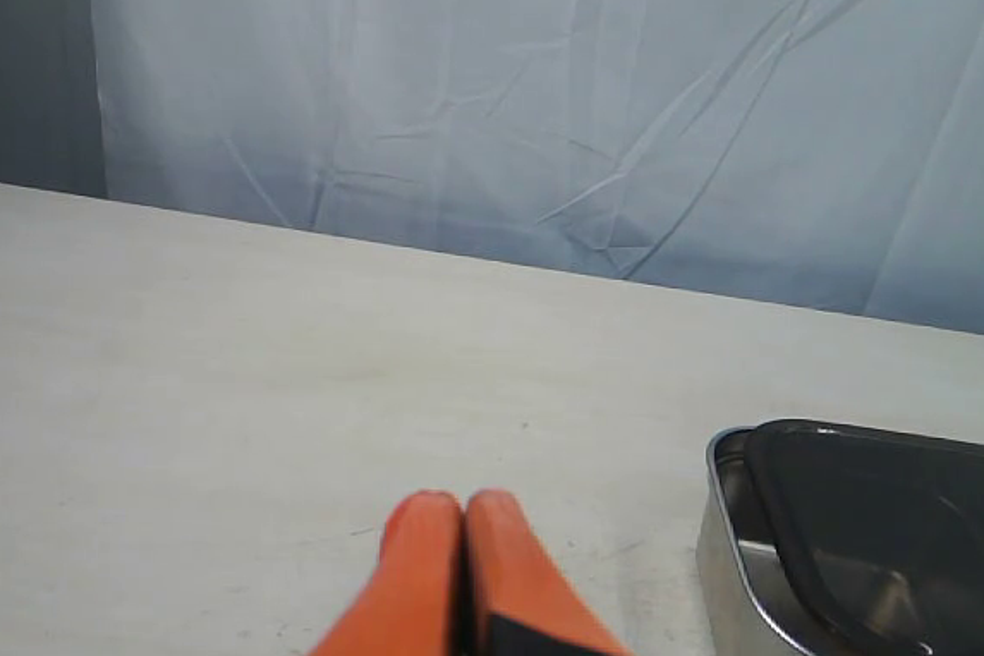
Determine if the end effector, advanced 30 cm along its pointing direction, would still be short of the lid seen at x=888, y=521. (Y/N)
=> N.
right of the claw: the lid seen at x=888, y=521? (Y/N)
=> Y.
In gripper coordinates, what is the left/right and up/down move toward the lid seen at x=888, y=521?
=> 18.4 cm to the right, then 13.1 cm down.
